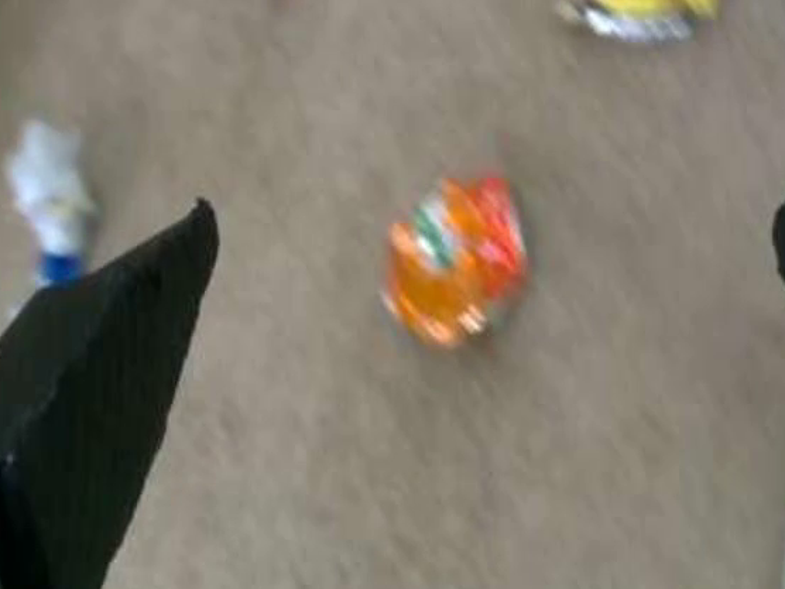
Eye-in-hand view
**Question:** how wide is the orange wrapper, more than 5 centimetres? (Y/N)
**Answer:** Y

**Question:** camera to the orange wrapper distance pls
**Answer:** 43.1 centimetres

